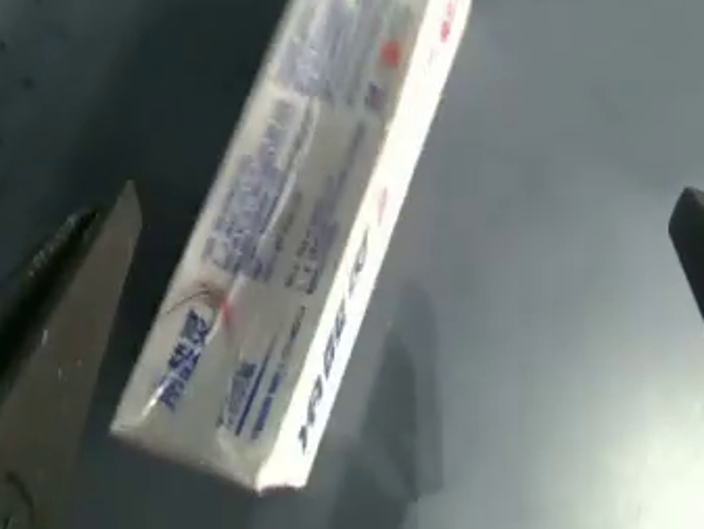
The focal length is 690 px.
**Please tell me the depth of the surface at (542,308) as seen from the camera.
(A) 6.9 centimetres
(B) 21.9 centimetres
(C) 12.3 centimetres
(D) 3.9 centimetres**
(B)

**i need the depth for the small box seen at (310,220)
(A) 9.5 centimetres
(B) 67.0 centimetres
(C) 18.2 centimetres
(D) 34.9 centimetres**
(C)

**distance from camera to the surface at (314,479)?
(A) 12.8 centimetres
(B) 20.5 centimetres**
(B)

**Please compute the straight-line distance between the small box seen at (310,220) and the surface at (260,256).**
1.6 centimetres

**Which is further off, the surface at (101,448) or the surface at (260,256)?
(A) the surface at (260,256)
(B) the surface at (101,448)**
(B)

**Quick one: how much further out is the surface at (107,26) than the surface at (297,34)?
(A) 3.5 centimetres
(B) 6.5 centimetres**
(B)

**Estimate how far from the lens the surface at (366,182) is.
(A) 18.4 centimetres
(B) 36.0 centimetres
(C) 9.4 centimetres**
(A)

